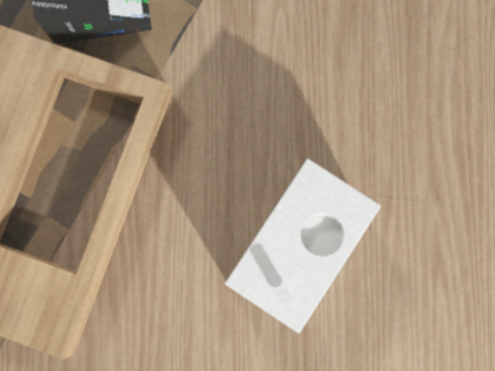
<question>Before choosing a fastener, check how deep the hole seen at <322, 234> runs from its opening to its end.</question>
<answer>approximately 7 mm</answer>
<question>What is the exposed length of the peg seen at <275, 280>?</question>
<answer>approximately 7 mm</answer>
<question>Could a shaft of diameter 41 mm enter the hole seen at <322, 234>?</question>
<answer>nope</answer>
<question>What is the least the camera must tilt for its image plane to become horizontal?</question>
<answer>approximately 9°</answer>
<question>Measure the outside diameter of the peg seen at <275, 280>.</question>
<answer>approximately 6 mm</answer>
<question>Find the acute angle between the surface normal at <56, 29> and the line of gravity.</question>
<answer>approximately 90°</answer>
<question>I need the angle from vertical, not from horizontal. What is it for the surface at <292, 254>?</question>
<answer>approximately 90°</answer>
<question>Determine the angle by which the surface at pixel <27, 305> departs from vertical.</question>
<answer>approximately 90°</answer>
